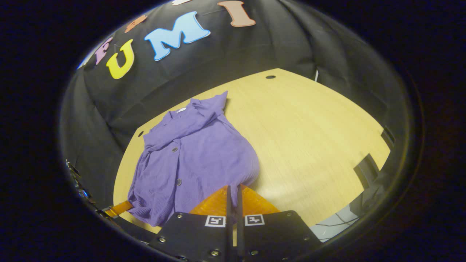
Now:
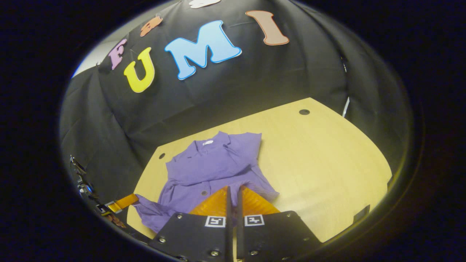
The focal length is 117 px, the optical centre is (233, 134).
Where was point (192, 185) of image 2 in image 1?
[165, 146]
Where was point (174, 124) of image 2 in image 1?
[151, 103]
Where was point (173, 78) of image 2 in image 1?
[149, 60]
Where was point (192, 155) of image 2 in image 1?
[166, 122]
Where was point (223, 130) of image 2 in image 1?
[194, 98]
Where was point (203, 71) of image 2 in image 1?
[176, 51]
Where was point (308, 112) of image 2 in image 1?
[275, 76]
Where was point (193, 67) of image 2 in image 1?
[168, 49]
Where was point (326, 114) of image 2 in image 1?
[292, 77]
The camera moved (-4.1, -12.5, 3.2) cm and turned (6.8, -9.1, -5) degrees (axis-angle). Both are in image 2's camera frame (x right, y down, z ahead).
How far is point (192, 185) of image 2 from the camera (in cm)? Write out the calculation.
Match in image 1: (165, 146)
Lens distortion: too large to triangulate
Estimated depth ≈ 34.4 cm
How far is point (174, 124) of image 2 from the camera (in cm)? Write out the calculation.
Match in image 1: (151, 103)
Lens distortion: too large to triangulate
Estimated depth ≈ 66.6 cm
